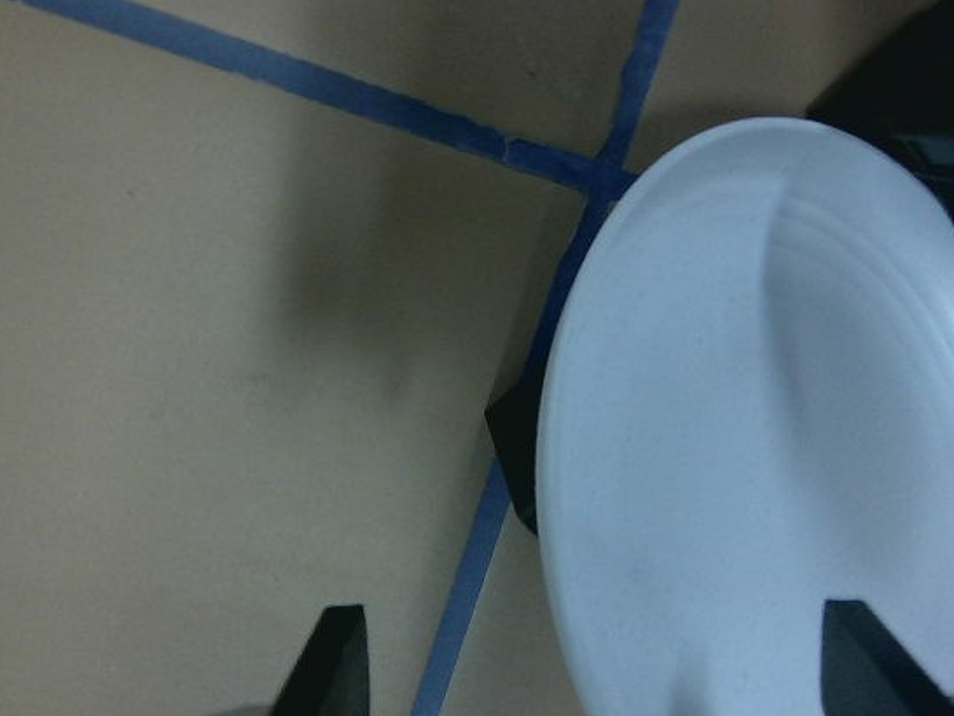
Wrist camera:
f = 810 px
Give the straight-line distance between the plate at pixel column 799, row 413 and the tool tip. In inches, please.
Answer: 5 in.
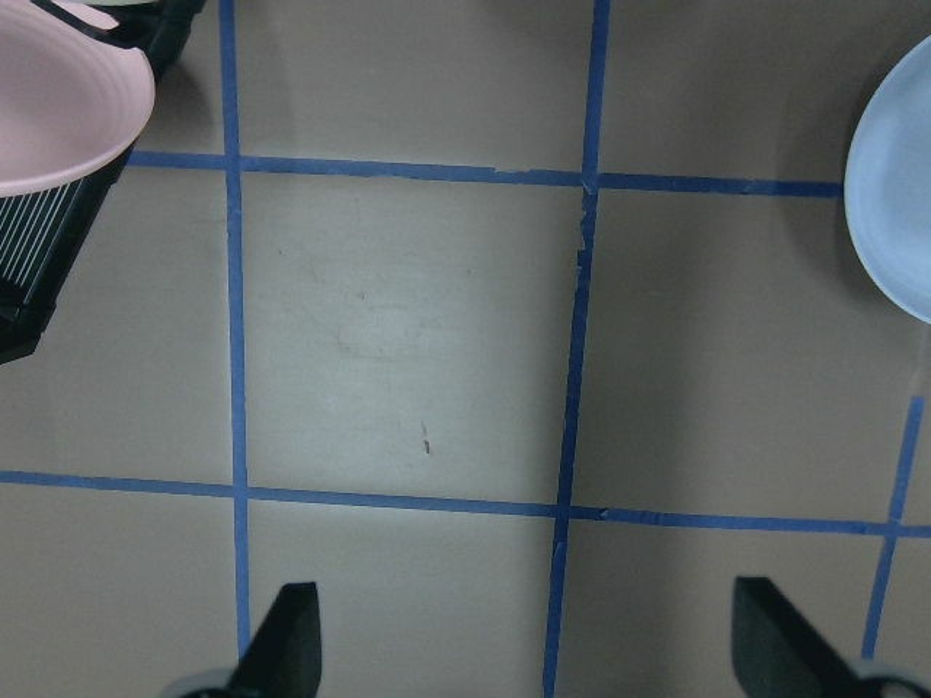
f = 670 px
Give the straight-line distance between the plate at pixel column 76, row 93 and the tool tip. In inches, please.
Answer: 16 in.
